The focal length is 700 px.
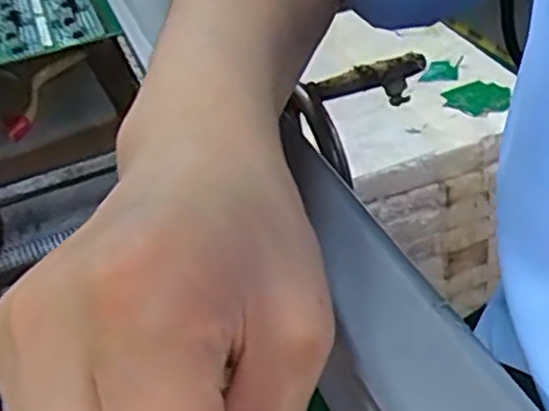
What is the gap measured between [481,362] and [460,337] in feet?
0.034

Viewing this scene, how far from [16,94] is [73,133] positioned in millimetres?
85

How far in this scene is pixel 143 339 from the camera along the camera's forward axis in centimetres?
12.6

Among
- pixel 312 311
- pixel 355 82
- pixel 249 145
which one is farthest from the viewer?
pixel 355 82

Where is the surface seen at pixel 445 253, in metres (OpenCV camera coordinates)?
(0.205, 0.058, 0.822)

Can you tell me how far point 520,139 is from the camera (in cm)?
20.8

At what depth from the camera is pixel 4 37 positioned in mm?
514

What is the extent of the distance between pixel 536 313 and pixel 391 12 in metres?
0.160

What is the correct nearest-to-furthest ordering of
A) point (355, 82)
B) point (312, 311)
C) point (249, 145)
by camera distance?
point (312, 311) < point (249, 145) < point (355, 82)

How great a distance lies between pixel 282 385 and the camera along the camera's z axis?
15.6cm

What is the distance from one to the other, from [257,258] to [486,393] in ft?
0.245

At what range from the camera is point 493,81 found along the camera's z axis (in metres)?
0.860

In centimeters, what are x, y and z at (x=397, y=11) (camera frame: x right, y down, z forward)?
(5.4, -8.5, 30.5)

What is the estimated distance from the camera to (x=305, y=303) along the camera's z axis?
0.159m

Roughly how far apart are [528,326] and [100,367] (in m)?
0.128

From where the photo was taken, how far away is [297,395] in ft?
0.517

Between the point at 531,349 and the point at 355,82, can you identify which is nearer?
the point at 531,349

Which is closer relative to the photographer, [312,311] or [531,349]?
[312,311]

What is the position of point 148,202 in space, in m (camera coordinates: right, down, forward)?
(-0.026, 0.000, 0.153)

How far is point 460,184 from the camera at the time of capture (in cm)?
77.8

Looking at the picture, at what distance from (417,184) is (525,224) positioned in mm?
560

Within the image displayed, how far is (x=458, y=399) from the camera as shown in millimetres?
178
